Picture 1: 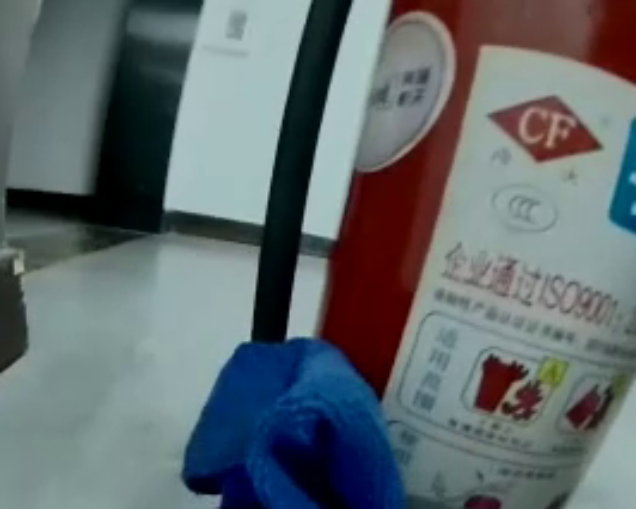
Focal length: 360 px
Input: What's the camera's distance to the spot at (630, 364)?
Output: From where the picture was taken, the spot at (630, 364) is about 7.7 centimeters away.
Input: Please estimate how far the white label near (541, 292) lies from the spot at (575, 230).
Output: The distance separating the white label near (541, 292) and the spot at (575, 230) is roughly 1.6 centimeters.
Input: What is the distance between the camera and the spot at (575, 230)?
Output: The spot at (575, 230) is at a depth of 7.2 centimeters.
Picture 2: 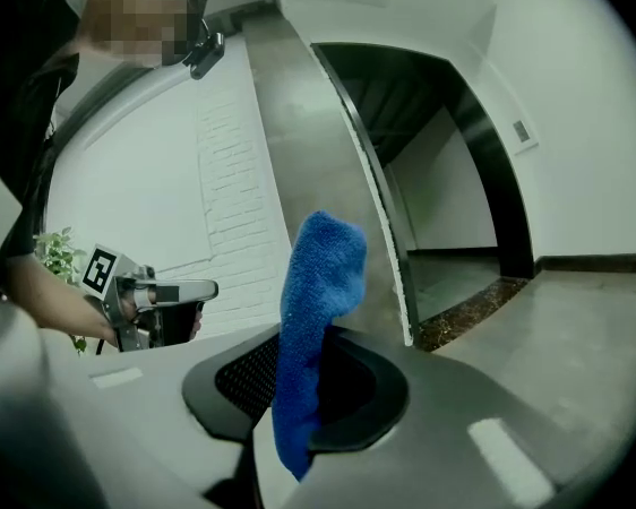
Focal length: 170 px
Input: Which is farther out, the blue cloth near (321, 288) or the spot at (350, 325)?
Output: Measured from the camera, the farther of the blue cloth near (321, 288) and the spot at (350, 325) is the spot at (350, 325).
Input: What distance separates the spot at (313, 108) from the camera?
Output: Seen from the camera, the spot at (313, 108) lies at a depth of 64.7 centimeters.
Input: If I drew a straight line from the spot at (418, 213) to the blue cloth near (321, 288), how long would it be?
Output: distance from the spot at (418, 213) to the blue cloth near (321, 288) is roughly 439.3 centimeters
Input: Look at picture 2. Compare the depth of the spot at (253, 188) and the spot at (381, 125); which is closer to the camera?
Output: Of the spot at (253, 188) and the spot at (381, 125), the lower depth value goes to the spot at (253, 188).
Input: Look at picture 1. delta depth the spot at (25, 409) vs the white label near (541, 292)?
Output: The distance from the camera to the spot at (25, 409) exceeds that to the white label near (541, 292) by 24.7 centimeters.
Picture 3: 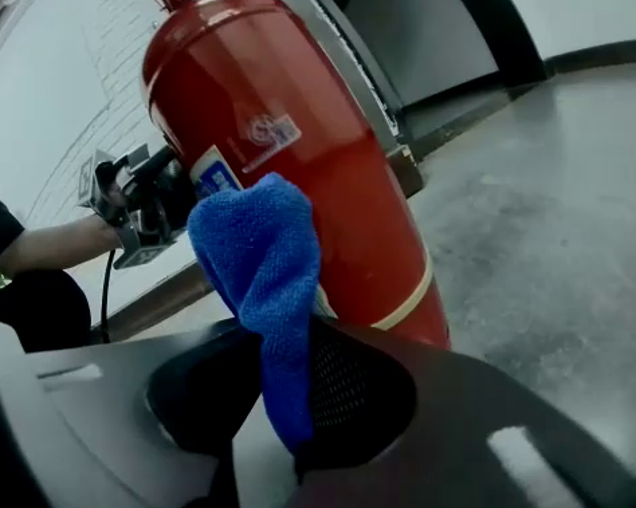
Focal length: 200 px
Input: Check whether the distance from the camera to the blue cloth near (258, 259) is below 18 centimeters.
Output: yes
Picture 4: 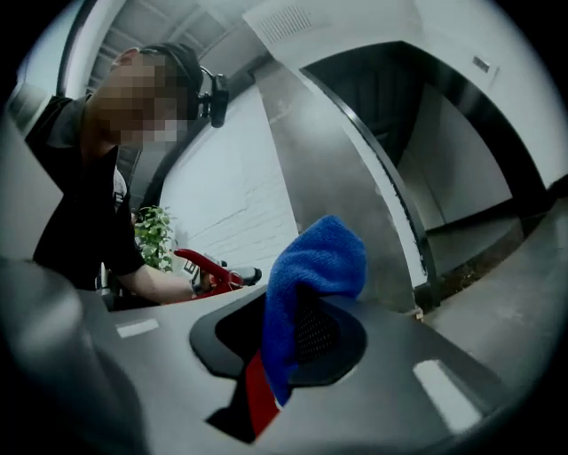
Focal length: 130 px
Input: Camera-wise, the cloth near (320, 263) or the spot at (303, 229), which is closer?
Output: Between the spot at (303, 229) and the cloth near (320, 263), the nearer to the camera turns out to be the cloth near (320, 263).
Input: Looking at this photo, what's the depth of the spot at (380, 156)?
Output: Looking through the camera, the spot at (380, 156) is about 64.0 centimeters away.
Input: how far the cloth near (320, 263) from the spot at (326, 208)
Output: The straight-line distance between the cloth near (320, 263) and the spot at (326, 208) is 49.7 centimeters.
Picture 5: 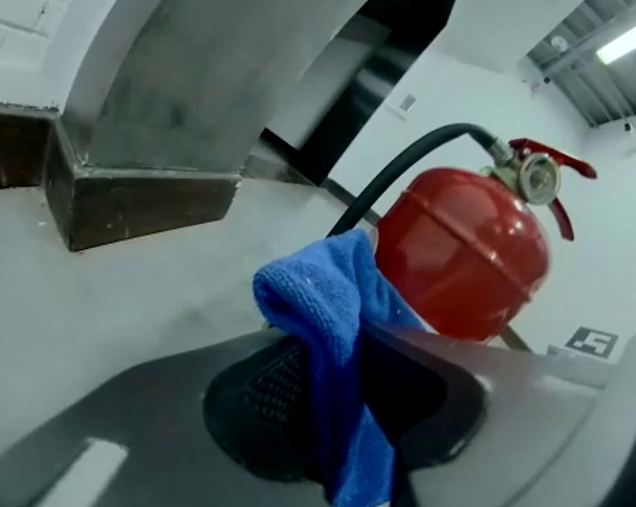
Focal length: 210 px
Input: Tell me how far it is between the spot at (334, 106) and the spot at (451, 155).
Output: Straight-line distance, the spot at (334, 106) to the spot at (451, 155): 150.4 centimeters.
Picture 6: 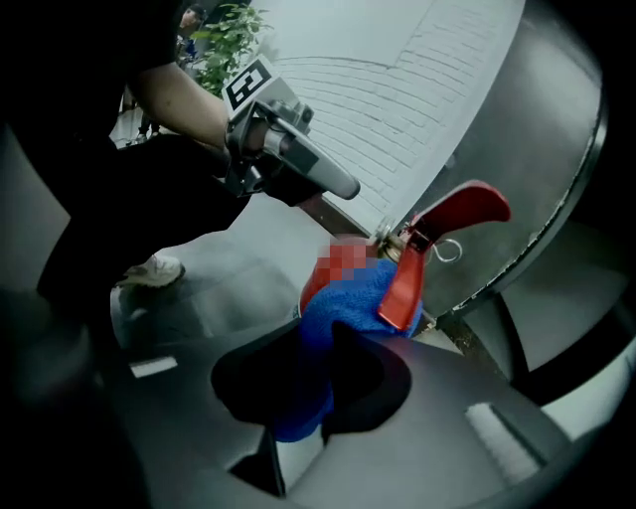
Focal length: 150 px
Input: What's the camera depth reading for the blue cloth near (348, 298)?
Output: From where the picture was taken, the blue cloth near (348, 298) is about 8.3 centimeters away.
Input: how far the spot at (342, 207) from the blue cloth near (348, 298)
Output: The Euclidean distance from the spot at (342, 207) to the blue cloth near (348, 298) measures 84.5 centimeters.
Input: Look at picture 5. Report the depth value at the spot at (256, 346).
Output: Seen from the camera, the spot at (256, 346) lies at a depth of 7.8 centimeters.
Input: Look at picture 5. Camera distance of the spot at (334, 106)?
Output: The spot at (334, 106) appears at a camera distance of 217.7 centimeters.
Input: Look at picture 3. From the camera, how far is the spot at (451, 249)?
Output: Along the camera's viewing axis, the spot at (451, 249) is 36.4 centimeters out.
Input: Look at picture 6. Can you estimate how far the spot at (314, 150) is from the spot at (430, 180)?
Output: Measured in 3D, the distance from the spot at (430, 180) to the spot at (314, 150) is 69.0 centimeters.
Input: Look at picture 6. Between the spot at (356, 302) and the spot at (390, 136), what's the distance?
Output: Taking depth into account, the spot at (356, 302) and the spot at (390, 136) are 82.5 centimeters apart.
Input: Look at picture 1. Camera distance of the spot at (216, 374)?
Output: From where the picture was taken, the spot at (216, 374) is about 51.4 centimeters away.
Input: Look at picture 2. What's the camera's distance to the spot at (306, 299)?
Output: As far as I can tell, the spot at (306, 299) is 8.8 centimeters from the camera.
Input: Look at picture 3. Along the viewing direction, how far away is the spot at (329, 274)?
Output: The photo places the spot at (329, 274) at a depth of 11.4 centimeters.
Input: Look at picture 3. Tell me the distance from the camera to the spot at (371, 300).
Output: Looking through the camera, the spot at (371, 300) is about 12.4 centimeters away.
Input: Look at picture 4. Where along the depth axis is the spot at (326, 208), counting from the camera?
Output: The camera's distance to the spot at (326, 208) comes out to 54.7 centimeters.
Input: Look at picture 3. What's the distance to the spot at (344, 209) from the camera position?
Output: From the lens, the spot at (344, 209) is about 10.6 centimeters away.
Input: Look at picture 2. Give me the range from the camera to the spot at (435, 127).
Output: The spot at (435, 127) has a depth from the camera of 228.6 centimeters.
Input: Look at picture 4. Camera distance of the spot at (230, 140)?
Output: From the lens, the spot at (230, 140) is about 140.6 centimeters away.
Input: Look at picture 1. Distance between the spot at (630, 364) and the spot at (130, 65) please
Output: The actual distance between the spot at (630, 364) and the spot at (130, 65) is close to 277.5 centimeters.
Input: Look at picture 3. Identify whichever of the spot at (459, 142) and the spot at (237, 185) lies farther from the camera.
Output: Of the spot at (459, 142) and the spot at (237, 185), the one sitting further away is the spot at (459, 142).
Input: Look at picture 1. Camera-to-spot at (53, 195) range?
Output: The depth of the spot at (53, 195) is 248.4 centimeters.
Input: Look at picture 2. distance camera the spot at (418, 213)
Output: From the lens, the spot at (418, 213) is about 368.1 centimeters away.
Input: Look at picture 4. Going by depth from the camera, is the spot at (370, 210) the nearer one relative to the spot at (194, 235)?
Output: yes
